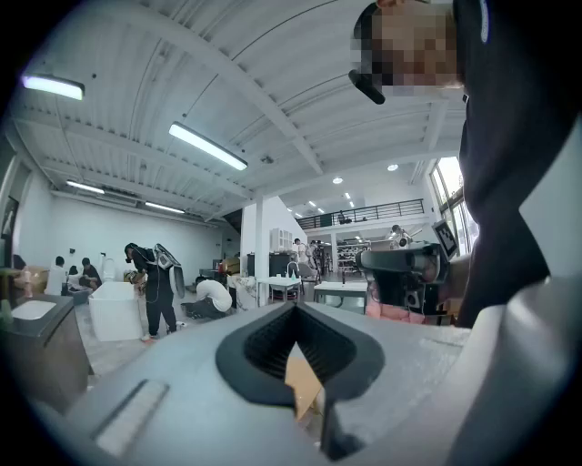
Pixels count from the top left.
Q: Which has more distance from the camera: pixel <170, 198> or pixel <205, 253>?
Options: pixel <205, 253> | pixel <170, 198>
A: pixel <205, 253>
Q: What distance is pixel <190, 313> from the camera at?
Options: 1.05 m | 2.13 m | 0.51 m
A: 2.13 m
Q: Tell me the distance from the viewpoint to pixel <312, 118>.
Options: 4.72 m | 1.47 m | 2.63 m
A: 1.47 m
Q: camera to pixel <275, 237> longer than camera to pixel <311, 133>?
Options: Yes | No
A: Yes
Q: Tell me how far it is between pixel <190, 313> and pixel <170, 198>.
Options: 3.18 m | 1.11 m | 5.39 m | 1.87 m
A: 3.18 m
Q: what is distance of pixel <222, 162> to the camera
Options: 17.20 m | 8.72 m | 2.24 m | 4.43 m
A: 2.24 m
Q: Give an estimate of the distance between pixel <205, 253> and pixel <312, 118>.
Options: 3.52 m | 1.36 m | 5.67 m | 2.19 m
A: 5.67 m
